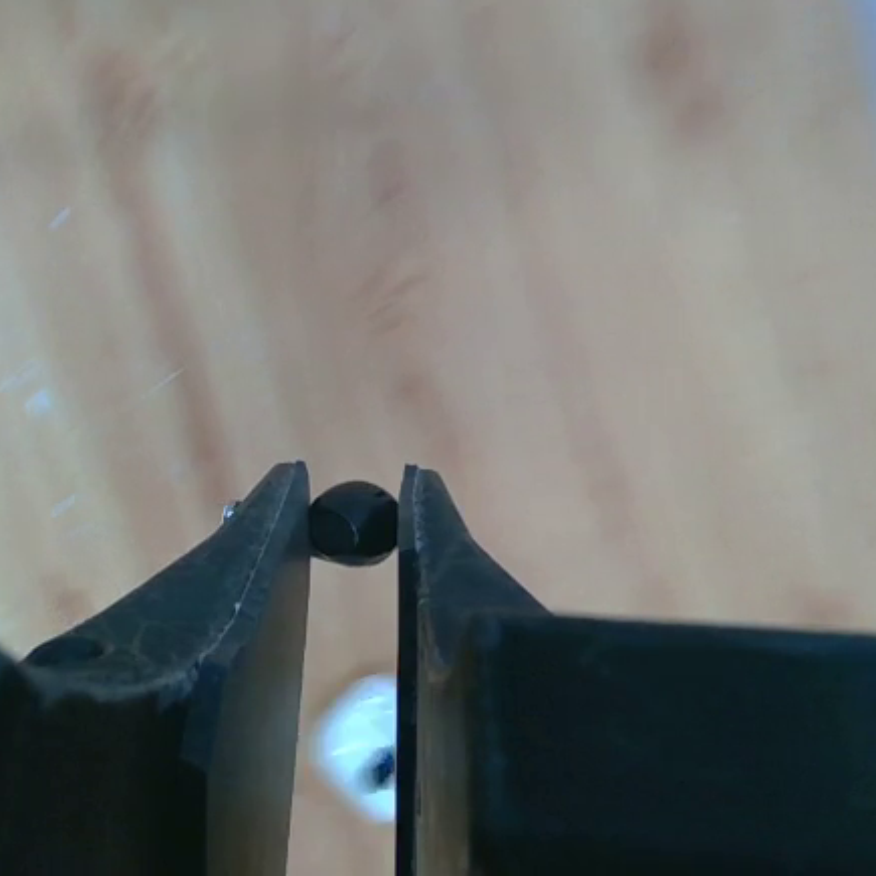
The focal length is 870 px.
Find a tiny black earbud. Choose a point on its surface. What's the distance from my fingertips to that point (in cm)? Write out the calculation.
Where the fingertips would meet: at (341, 492), depth ≈ 14.9 cm
Tiny black earbud: at (353, 522), depth ≈ 14.1 cm
Forward = object depth − fingertip depth = 14.1 − 14.9 = -0.8 cm
Right of the fingertips ≈ 0.2 cm
Down from the fingertips ≈ 0.4 cm
Total distance = √(forward² + right² + down²) = √((-0.8)² + 0.2² + 0.4²) = 0.9 cm
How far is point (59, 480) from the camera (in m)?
0.318
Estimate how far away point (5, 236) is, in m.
0.319
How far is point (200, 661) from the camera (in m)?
0.069
